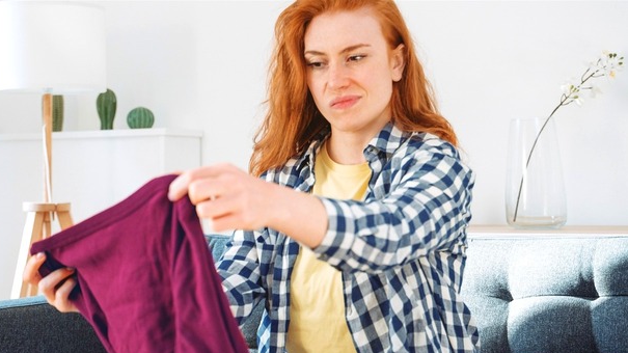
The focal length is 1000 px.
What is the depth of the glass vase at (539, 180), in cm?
268.4
